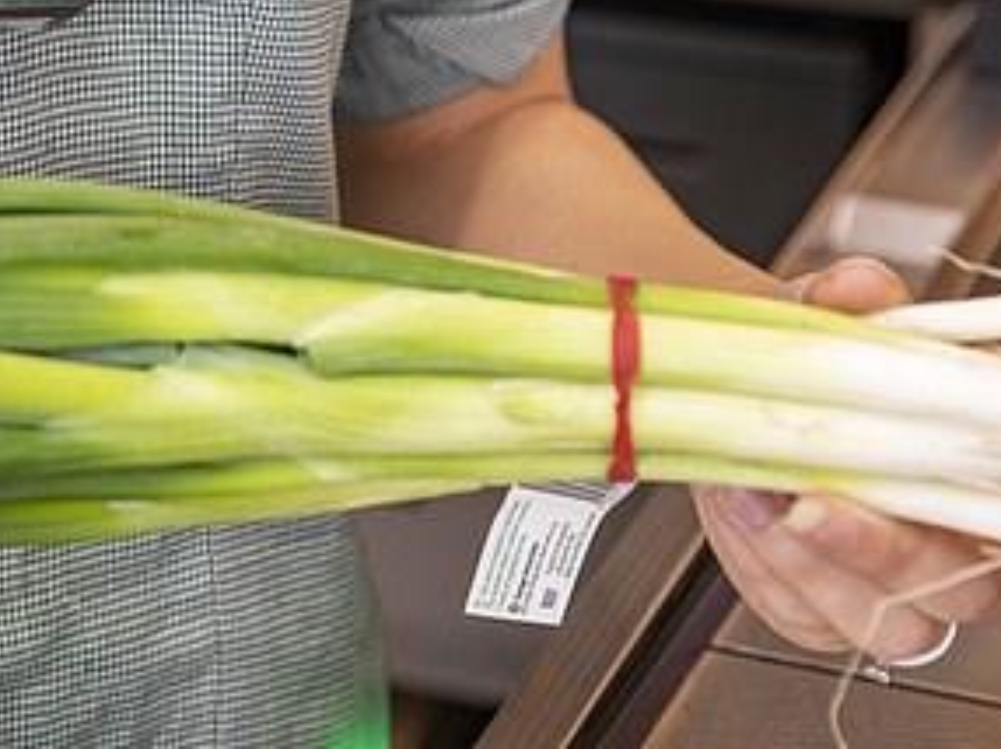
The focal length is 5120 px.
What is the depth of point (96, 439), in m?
1.156
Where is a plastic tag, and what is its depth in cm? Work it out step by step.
Position in the image: (537, 551)
Edges: (484, 617), (589, 484)
Size in pixels = sqrt((589 - 484)**2 + (617 - 484)**2) = 169 px
True size ~ 4.3 cm
Distance from the camera = focal length * true size / size in pixels = 5120 * 4.3 / 169 = 130.3 cm
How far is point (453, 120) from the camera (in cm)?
145.1
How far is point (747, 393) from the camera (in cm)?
121.3
